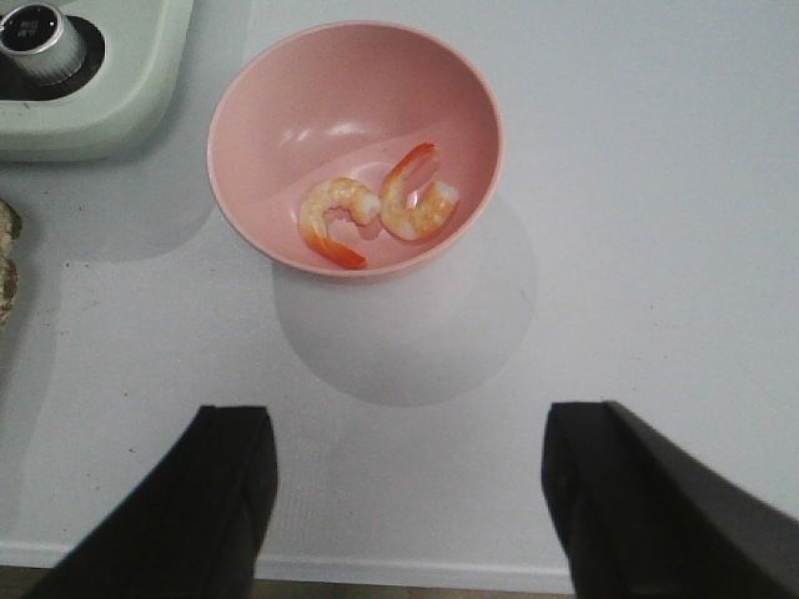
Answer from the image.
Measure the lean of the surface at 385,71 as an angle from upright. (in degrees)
24

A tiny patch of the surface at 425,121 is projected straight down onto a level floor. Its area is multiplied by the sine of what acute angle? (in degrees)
33

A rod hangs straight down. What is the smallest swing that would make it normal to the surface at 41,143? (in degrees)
89

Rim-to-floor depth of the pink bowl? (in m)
0.05

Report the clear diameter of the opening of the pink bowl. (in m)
0.13

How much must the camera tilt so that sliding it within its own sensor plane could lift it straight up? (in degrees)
70

